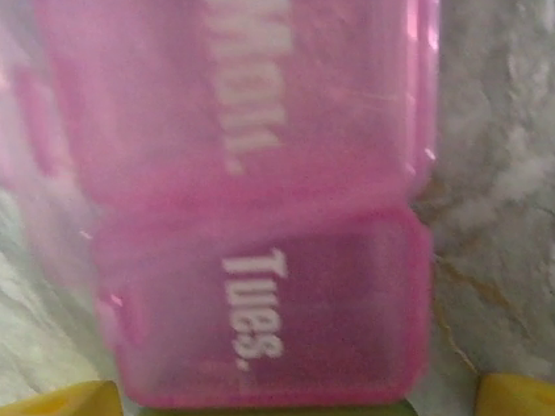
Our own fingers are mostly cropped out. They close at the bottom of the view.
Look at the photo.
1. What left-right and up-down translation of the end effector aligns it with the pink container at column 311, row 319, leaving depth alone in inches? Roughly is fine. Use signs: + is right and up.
(+0, +1)
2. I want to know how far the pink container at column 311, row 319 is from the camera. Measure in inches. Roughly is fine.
3
